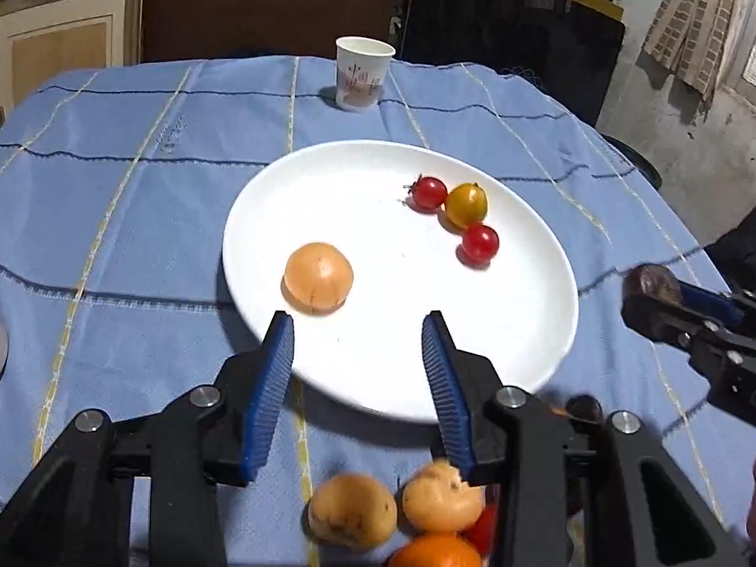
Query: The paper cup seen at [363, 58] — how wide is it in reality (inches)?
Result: about 2.3 in
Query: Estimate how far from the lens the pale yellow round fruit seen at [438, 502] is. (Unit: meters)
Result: about 0.148 m
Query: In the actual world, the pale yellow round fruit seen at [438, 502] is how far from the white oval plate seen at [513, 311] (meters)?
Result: about 0.161 m
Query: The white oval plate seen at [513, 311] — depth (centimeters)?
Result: about 27.3 cm
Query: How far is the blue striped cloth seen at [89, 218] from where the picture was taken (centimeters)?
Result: about 27.7 cm
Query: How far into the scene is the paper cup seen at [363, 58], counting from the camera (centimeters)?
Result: about 42.8 cm
